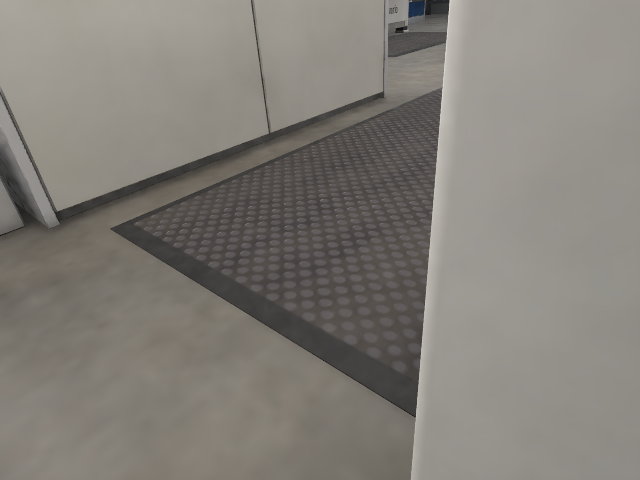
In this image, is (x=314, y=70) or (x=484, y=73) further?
(x=314, y=70)

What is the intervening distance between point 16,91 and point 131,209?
0.34 metres

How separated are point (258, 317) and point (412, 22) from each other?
5.70 metres

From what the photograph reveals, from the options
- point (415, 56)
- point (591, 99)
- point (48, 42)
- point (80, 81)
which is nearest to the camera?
point (591, 99)

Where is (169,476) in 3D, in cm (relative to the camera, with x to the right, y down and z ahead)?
(-16.7, 26.3, 45.5)

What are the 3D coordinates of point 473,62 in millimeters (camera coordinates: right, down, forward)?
(39, -46, 105)

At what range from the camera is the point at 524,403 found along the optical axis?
0.14 meters

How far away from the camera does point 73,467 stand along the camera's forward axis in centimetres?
47.2

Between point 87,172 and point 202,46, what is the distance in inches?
18.58

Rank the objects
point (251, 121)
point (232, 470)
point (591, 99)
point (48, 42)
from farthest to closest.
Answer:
point (251, 121), point (48, 42), point (232, 470), point (591, 99)

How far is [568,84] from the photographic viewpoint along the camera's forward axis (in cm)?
9.4

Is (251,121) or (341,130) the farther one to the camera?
(341,130)

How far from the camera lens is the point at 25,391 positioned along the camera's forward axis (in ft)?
1.88

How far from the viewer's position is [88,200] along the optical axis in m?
1.05

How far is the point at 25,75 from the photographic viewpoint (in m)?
0.88

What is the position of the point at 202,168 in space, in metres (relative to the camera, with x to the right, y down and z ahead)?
(-0.368, -0.224, 1.283)

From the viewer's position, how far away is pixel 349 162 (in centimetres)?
121.3

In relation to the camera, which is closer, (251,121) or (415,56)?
(251,121)

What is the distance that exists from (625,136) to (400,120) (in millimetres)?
1539

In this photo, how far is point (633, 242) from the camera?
0.325ft

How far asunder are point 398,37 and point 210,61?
131.05 inches

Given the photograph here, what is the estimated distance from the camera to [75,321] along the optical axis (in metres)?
0.69
